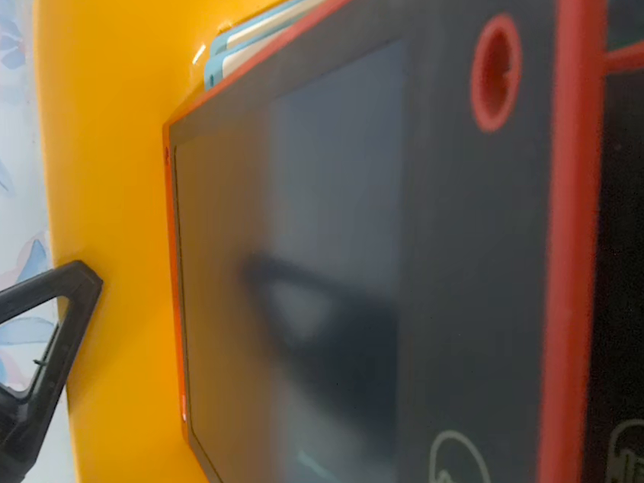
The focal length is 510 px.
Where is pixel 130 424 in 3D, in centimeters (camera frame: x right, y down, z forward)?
(-9.2, 8.4, 24.9)

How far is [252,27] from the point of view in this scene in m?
0.21

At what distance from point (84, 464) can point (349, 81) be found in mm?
218

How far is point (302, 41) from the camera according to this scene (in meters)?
0.12

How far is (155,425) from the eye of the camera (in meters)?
0.26

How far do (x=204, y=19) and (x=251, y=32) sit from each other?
25mm

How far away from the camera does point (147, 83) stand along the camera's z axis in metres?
0.23

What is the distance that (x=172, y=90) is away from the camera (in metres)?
0.24

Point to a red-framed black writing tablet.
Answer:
[373,318]

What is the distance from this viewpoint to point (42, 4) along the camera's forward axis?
198 millimetres

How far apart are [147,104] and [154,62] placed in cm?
1.7

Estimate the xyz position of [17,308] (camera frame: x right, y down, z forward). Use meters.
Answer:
(-0.122, 0.026, 0.215)

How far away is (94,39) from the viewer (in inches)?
8.43

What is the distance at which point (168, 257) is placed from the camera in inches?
9.92

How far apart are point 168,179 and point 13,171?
497mm
